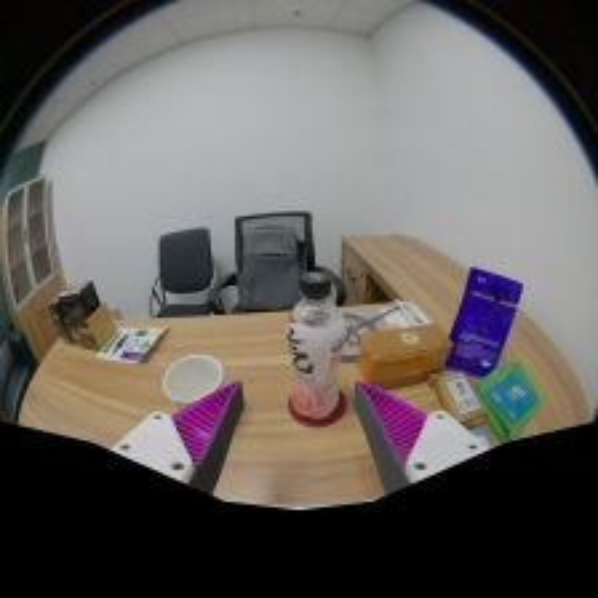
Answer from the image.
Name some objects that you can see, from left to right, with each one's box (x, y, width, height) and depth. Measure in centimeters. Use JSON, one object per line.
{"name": "green and white packet", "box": [96, 328, 72, 35], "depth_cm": 45.7}
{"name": "black office chair", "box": [150, 227, 66, 91], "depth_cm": 131.4}
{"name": "white bowl", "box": [163, 355, 61, 51], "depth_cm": 31.2}
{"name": "black office chair", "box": [208, 211, 139, 104], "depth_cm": 107.9}
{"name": "gray backpack", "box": [238, 227, 64, 85], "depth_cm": 110.4}
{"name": "pink plastic bottle", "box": [286, 272, 61, 155], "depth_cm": 23.1}
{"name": "red round coaster", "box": [288, 392, 59, 35], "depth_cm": 31.8}
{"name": "wooden cabinet", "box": [342, 243, 53, 61], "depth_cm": 99.8}
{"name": "brown box", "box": [358, 323, 93, 64], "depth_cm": 31.5}
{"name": "small brown packet", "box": [430, 371, 56, 56], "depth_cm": 27.5}
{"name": "blue package", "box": [446, 267, 77, 109], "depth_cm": 30.1}

